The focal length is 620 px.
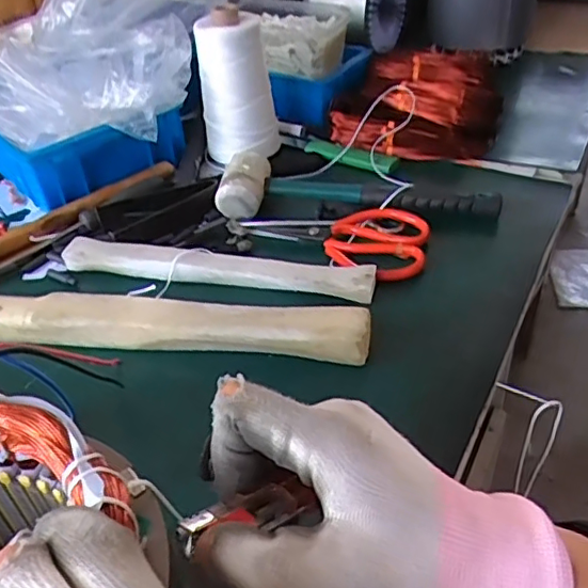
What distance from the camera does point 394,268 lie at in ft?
1.86

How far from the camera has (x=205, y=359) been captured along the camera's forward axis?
1.678ft

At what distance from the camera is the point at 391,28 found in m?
0.89

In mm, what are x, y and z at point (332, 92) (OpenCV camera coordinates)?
(46, -242, 751)

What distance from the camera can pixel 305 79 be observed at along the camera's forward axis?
749 millimetres

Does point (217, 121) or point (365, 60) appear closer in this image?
point (217, 121)

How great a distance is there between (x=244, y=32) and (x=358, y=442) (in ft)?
1.73

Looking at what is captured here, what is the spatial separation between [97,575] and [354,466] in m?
0.10

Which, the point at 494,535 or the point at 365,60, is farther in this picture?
the point at 365,60

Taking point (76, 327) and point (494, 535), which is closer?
point (494, 535)

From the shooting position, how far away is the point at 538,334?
57.73 inches

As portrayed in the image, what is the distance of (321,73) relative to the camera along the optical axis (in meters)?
0.76

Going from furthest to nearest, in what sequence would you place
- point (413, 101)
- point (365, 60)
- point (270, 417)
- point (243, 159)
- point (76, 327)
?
point (365, 60) → point (413, 101) → point (243, 159) → point (76, 327) → point (270, 417)

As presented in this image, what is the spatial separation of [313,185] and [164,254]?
0.594 ft

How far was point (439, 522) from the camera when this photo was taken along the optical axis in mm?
227

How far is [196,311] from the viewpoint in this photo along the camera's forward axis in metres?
0.50

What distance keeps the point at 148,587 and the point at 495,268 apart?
466 mm

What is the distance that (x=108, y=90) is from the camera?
638mm

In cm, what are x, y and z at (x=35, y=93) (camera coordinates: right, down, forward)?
(-26.3, -20.4, 63.6)

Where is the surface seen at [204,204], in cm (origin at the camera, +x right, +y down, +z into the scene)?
(-9.3, -9.3, 64.6)

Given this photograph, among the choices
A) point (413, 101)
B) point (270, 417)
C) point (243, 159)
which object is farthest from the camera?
point (413, 101)

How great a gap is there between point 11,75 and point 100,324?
1.016ft

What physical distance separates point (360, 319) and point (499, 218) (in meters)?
0.22
